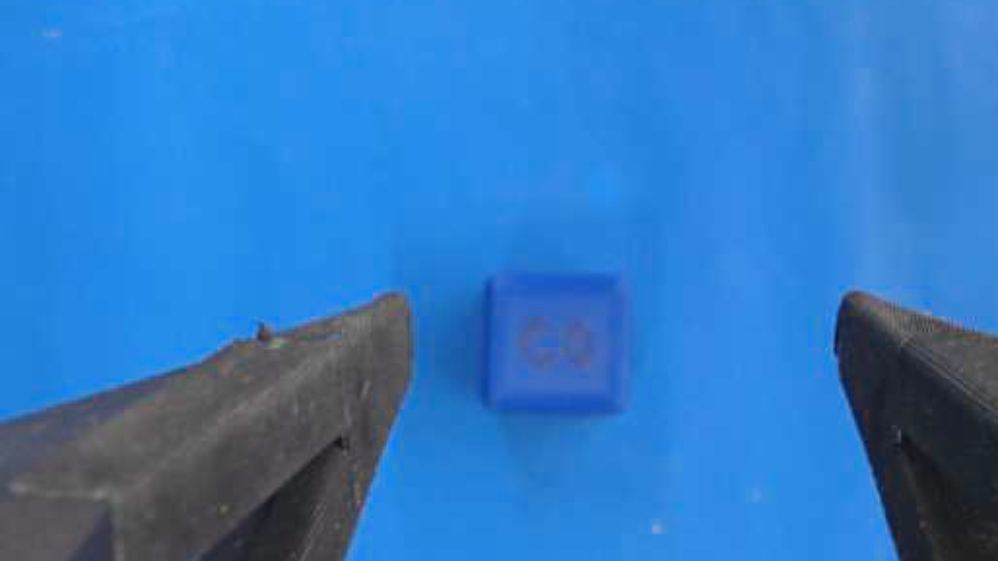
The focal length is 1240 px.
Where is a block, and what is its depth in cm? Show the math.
Position in the image: (556, 342)
Endpoints: (484, 340), (625, 344)
Apparent span = √((625 − 484)² + (344 − 340)²) = 141 px
Actual span ≈ 3.8 cm
Depth = focal length × actual span / apparent span = 1240 × 3.8 / 141 = 33.4 cm
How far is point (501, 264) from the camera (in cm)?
37.5
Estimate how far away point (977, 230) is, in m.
0.386
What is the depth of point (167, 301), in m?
0.369
